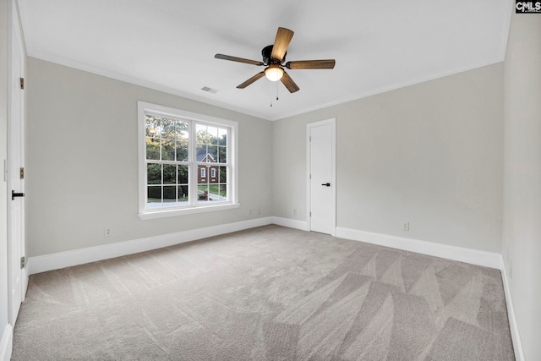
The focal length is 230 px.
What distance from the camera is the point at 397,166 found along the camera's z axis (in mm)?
3668

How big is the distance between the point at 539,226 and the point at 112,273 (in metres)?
3.67

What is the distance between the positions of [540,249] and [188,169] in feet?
13.7

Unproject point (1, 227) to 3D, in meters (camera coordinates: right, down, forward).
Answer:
(-1.62, 0.28, 1.41)

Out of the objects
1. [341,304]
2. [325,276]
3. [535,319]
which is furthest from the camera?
[325,276]

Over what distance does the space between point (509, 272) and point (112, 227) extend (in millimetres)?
4500

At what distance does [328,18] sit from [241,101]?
2.56 meters

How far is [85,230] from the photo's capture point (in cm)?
306

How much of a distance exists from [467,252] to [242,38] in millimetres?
3796

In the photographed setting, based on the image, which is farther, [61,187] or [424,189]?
[424,189]

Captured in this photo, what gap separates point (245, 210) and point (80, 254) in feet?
9.25

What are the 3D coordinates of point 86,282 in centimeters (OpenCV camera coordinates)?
(-196, 109, 250)

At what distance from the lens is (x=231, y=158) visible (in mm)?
4906

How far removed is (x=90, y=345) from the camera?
1.59 m

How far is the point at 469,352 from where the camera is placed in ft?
5.00

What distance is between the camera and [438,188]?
3.29m

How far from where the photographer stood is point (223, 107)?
4625 millimetres

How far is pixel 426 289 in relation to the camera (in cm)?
236

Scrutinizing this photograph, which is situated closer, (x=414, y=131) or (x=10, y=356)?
(x=10, y=356)

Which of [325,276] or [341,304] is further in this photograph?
[325,276]

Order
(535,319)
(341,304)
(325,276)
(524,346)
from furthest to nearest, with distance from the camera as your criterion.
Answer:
(325,276) > (341,304) > (524,346) > (535,319)

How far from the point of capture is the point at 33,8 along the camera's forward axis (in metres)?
2.03

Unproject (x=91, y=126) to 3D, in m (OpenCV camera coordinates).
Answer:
(-2.37, -0.72, 3.10)
